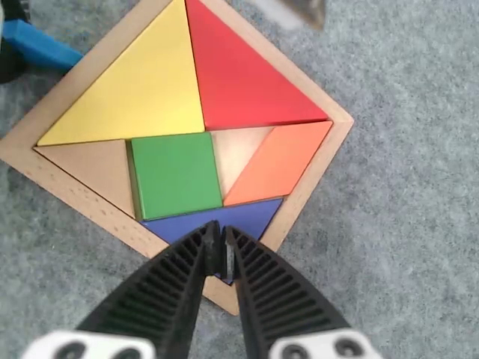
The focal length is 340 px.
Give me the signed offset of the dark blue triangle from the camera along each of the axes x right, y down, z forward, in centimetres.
0.0, 1.8, 16.1
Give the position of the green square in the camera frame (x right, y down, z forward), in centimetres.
-3.1, -0.2, 15.1
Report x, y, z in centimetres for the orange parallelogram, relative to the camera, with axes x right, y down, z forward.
1.6, -1.0, 17.0
